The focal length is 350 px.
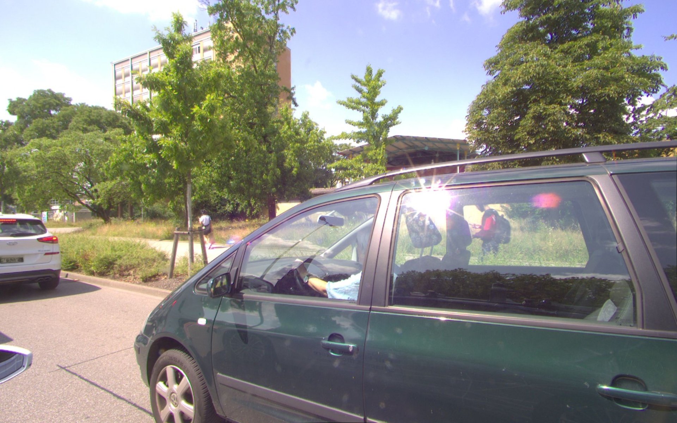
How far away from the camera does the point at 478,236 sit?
57.8 inches

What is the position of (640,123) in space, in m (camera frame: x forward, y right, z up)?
(18.05, 15.71, 4.72)

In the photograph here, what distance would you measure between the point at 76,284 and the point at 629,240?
33.6 feet

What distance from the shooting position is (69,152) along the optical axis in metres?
25.9

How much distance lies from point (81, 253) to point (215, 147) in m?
5.16

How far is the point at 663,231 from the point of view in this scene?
3.65ft

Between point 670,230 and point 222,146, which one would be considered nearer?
point 670,230

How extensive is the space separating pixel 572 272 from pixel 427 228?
153 centimetres

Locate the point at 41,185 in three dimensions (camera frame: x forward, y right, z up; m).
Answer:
(24.91, -21.41, 2.23)

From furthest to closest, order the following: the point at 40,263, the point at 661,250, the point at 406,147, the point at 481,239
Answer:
the point at 406,147
the point at 40,263
the point at 481,239
the point at 661,250

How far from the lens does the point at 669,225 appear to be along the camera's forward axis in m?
1.12

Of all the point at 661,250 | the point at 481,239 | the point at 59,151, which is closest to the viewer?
the point at 661,250

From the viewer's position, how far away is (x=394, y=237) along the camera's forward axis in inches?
66.2

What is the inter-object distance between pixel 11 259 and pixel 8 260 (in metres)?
0.10

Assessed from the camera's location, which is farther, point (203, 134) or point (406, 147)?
point (406, 147)

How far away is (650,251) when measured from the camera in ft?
3.75

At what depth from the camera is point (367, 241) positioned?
2.01 meters

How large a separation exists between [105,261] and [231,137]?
4722 mm

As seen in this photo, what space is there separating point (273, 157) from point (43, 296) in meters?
13.0

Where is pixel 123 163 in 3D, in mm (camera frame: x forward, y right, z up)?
(17788, -11067, 2702)

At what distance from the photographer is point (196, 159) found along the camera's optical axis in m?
8.01

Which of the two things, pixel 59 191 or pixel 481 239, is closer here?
pixel 481 239

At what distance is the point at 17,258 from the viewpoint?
6.74 metres
